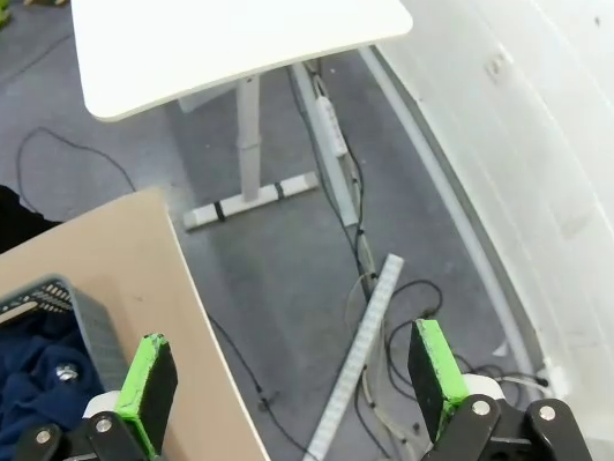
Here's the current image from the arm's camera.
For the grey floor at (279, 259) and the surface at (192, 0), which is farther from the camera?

The grey floor at (279, 259).

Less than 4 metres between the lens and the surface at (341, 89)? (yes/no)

Yes.

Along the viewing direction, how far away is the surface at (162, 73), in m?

0.626 metres.

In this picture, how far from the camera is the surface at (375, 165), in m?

1.626 metres.

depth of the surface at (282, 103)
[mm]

1675 millimetres.

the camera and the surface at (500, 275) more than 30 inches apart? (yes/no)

Yes.

